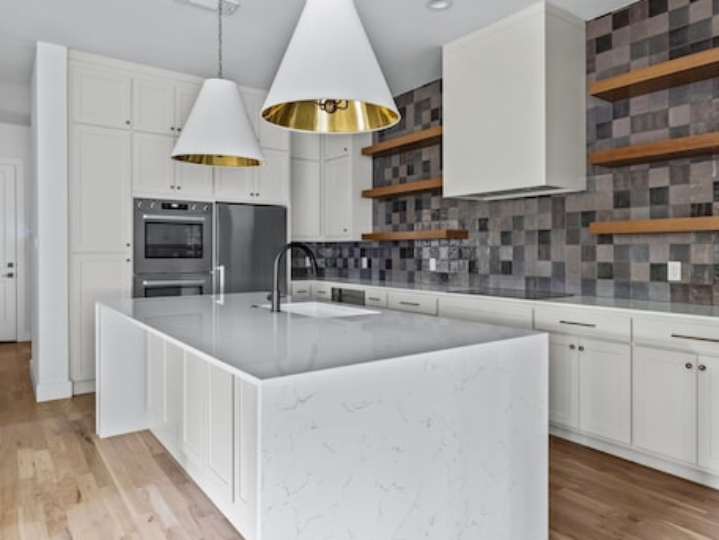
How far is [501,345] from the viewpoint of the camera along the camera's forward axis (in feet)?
5.90

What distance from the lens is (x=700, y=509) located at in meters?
2.33

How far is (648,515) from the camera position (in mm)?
2297

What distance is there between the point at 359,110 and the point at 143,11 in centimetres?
201

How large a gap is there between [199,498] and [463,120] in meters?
2.83

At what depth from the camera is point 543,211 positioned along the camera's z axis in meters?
3.85

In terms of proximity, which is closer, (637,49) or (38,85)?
(637,49)

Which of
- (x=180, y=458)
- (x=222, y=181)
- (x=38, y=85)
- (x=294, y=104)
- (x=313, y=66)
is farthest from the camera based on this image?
(x=222, y=181)

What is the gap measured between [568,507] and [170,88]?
166 inches

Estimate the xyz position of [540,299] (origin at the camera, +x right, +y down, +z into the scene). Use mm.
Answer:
(1078, 177, 3278)

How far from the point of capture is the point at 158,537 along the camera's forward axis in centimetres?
221

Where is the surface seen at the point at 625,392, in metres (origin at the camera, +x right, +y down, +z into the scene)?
(1.37, 0.63, 2.82)

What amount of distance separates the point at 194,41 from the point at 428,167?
2153 millimetres

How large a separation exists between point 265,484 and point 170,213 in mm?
3764

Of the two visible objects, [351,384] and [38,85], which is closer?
[351,384]

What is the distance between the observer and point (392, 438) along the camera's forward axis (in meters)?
1.55

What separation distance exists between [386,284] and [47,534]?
10.6ft

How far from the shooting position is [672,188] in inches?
122

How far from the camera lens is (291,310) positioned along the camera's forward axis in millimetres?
2670

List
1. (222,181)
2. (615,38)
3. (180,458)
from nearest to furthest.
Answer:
(180,458)
(615,38)
(222,181)

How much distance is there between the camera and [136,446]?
321 cm

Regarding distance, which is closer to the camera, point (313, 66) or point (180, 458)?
point (313, 66)

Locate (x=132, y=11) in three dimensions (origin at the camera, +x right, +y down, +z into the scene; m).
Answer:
(-1.42, -1.62, 3.55)
